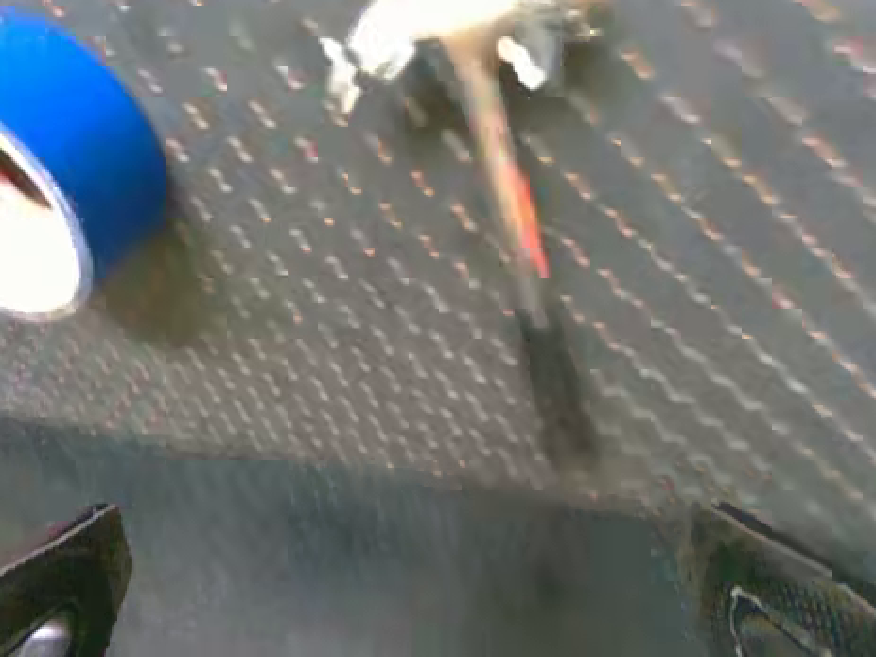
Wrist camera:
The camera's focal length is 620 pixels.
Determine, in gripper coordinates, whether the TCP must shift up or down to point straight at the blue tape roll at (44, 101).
up
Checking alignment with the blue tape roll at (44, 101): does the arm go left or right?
left
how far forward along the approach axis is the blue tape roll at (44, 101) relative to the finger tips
12.9 cm
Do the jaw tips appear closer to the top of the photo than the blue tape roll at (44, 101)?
no
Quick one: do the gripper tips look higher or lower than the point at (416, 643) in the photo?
higher
